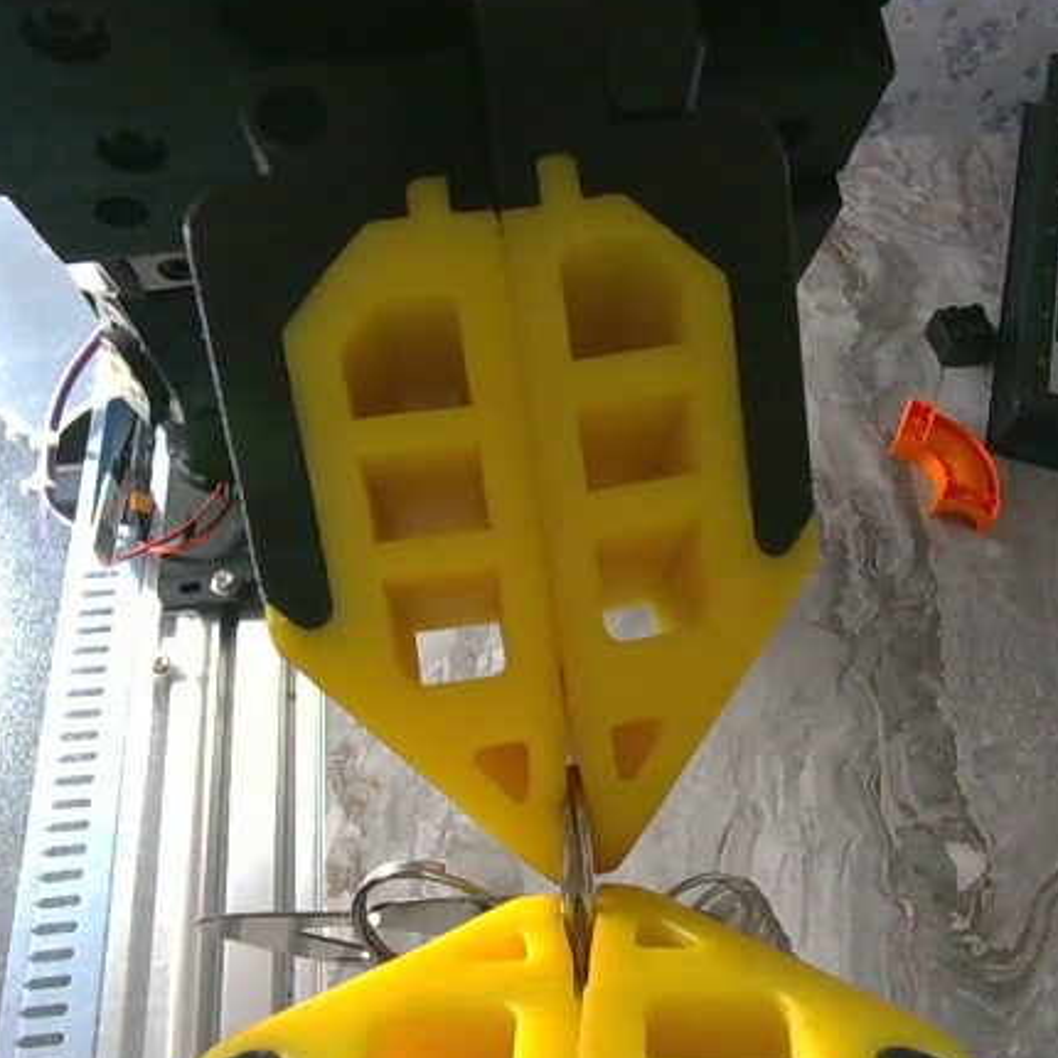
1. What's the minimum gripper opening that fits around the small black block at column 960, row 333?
Just about 4.0 centimetres.
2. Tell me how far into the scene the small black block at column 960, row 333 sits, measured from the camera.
Maybe 58.8 centimetres.
